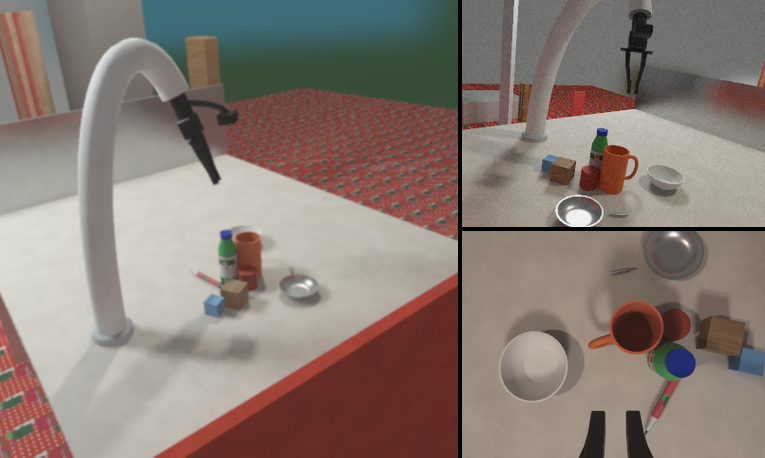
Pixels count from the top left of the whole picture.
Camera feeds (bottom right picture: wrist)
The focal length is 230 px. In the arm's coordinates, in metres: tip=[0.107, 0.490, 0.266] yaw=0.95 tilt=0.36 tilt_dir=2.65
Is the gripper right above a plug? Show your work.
Plug: at (621, 271)
Spot straight below the gripper: (622, 378)
Error right in the image ≈ 0.001 m
Error up in the image ≈ 0.179 m
Image right, in the arm's axes = (cos(yaw), sin(yaw)) = (cos(0.95), sin(0.95)) = (0.582, 0.813)
Image up, in the arm's axes = (-sin(yaw), cos(yaw)) = (-0.813, 0.582)
Move = error right × image right + error up × image up = 0.001 × (0.582, 0.813) + 0.179 × (-0.813, 0.582) = (-0.145, 0.105) m
Goal = tip + move = (0.107, 0.490) + (-0.145, 0.105) = (-0.038, 0.595) m
Length of the move = √((-0.145)² + 0.105²) = 0.179 m
Lined up (within 0.02 m)? 0.179 ≥ 0.02, so no
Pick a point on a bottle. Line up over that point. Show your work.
Bottle: at (672, 362)
Spot straight below the gripper: (622, 378)
Error right in the image ≈ 0.055 m
Error up in the image ≈ 0.030 m
Image right, in the arm's axes = (cos(yaw), sin(yaw)) = (cos(0.95), sin(0.95)) = (0.582, 0.813)
Image up, in the arm's axes = (-sin(yaw), cos(yaw)) = (-0.813, 0.582)
Move = error right × image right + error up × image up = 0.055 × (0.582, 0.813) + 0.030 × (-0.813, 0.582) = (0.008, 0.062) m
Goal = tip + move = (0.107, 0.490) + (0.008, 0.062) = (0.115, 0.552) m
Length of the move = √(0.008² + 0.062²) = 0.063 m
Lined up to begin with (within 0.02 m)? 0.063 ≥ 0.02, so no
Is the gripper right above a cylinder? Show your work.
Cylinder: at (675, 325)
Spot straight below the gripper: (622, 378)
Error right in the image ≈ 0.078 m
Error up in the image ≈ 0.079 m
Image right, in the arm's axes = (cos(yaw), sin(yaw)) = (cos(0.95), sin(0.95)) = (0.582, 0.813)
Image up, in the arm's axes = (-sin(yaw), cos(yaw)) = (-0.813, 0.582)
Move = error right × image right + error up × image up = 0.078 × (0.582, 0.813) + 0.079 × (-0.813, 0.582) = (-0.019, 0.109) m
Goal = tip + move = (0.107, 0.490) + (-0.019, 0.109) = (0.088, 0.599) m
Length of the move = √((-0.019)² + 0.109²) = 0.111 m
Lined up (within 0.02 m)? 0.111 ≥ 0.02, so no
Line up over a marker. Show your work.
Marker: at (661, 403)
Spot straight below the gripper: (622, 378)
Error right in the image ≈ 0.060 m
Error up in the image ≈ -0.037 m
Image right, in the arm's axes = (cos(yaw), sin(yaw)) = (cos(0.95), sin(0.95)) = (0.582, 0.813)
Image up, in the arm's axes = (-sin(yaw), cos(yaw)) = (-0.813, 0.582)
Move = error right × image right + error up × image up = 0.060 × (0.582, 0.813) + (-0.037) × (-0.813, 0.582) = (0.065, 0.027) m
Goal = tip + move = (0.107, 0.490) + (0.065, 0.027) = (0.172, 0.517) m
Length of the move = √(0.065² + 0.027²) = 0.070 m
Lined up to begin with (within 0.02 m)? 0.070 ≥ 0.02, so no
